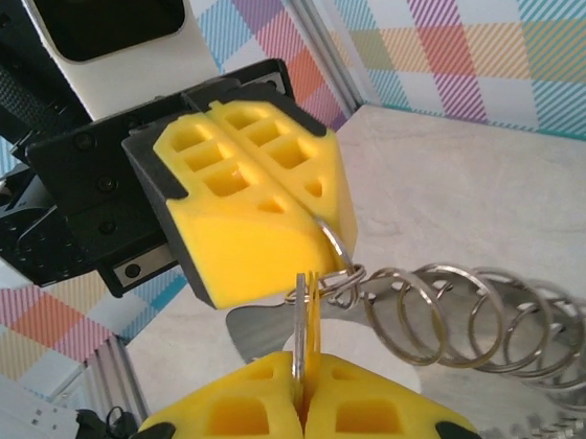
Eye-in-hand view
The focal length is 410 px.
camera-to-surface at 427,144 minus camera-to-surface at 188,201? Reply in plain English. About 616 millimetres.
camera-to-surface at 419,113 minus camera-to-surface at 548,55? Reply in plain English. About 263 millimetres.
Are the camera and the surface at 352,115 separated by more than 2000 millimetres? No.
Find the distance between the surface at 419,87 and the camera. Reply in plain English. Depth: 758 millimetres.
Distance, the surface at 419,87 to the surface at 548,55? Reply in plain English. It's about 259 millimetres.
